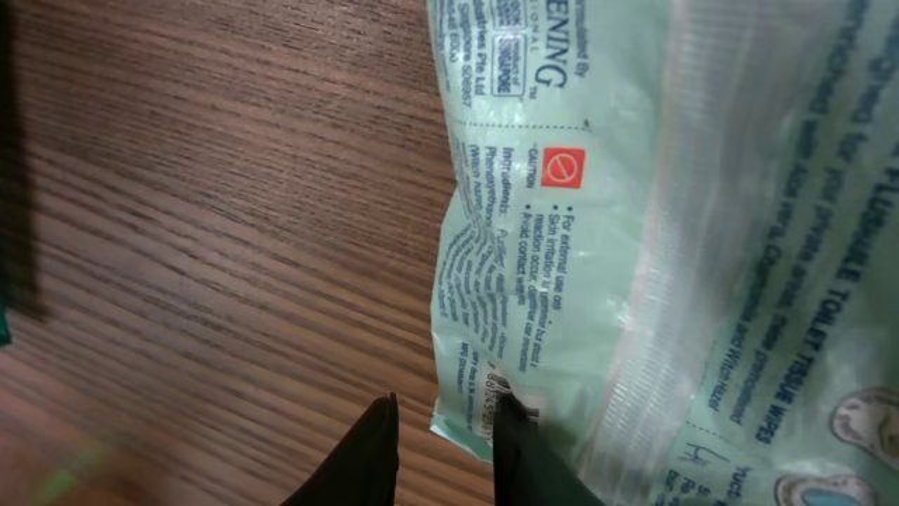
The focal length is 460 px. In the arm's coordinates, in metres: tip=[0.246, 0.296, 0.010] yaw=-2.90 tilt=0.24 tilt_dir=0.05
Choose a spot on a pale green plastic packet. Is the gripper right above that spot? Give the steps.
Pale green plastic packet: pixel (666, 283)
Going straight down, the gripper lands at: (465, 359)
Gap right in the picture ≈ 0.040 m
Gap up in the picture ≈ 0.032 m
Picture right, in the arm's axes = (cos(yaw), sin(yaw)) = (cos(-2.90), sin(-2.90)) = (-0.971, -0.239)
Picture up, in the arm's axes = (-sin(yaw), cos(yaw)) = (0.239, -0.971)
Move = gap right * picture right + gap up * picture up = 0.040 * (-0.971, -0.239) + 0.032 * (0.239, -0.971) = (-0.031, -0.041) m
Goal = tip + move = (0.246, 0.296) + (-0.031, -0.041) = (0.215, 0.255) m
Distance to move = sqrt((-0.031)^2 + (-0.041)^2) = 0.051 m
Lined up (within 0.02 m)? 0.051 >= 0.02, so no
